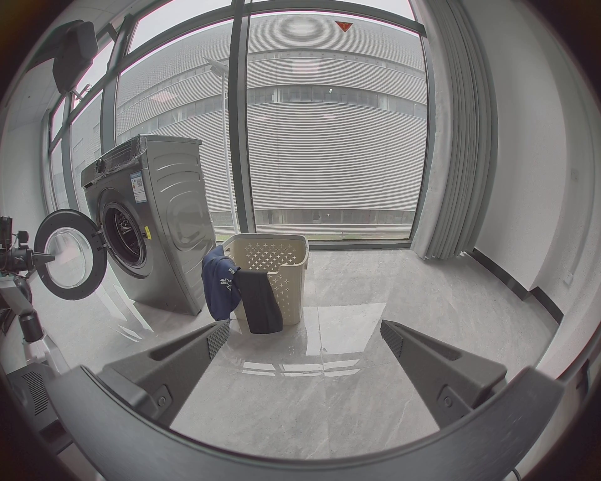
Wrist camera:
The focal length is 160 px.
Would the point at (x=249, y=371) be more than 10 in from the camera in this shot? Yes
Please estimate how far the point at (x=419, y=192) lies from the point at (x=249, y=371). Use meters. ~1.695 m
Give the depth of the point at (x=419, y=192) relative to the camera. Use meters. I'd estimate 1.204 m.
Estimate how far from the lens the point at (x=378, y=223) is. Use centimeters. The depth is 133.7 cm.
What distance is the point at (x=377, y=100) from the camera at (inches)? Estimated at 35.2 in.
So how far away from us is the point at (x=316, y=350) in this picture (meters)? 0.579 m or so.
